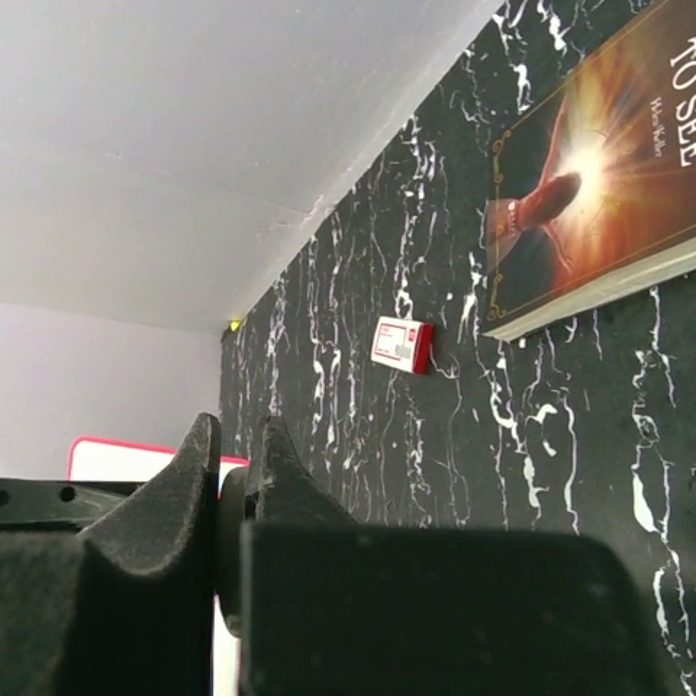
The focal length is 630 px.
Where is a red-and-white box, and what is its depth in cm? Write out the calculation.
Pixel: (403, 337)
Edges: (398, 368), (407, 320)
Apparent size = √((407 − 398)² + (368 − 320)²) = 49 px
Actual size ≈ 3.9 cm
Distance = focal length × actual size / apparent size = 630 × 3.9 / 49 = 50.1 cm
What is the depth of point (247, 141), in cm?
64.7
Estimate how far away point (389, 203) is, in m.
0.57
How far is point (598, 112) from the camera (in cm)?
33.7
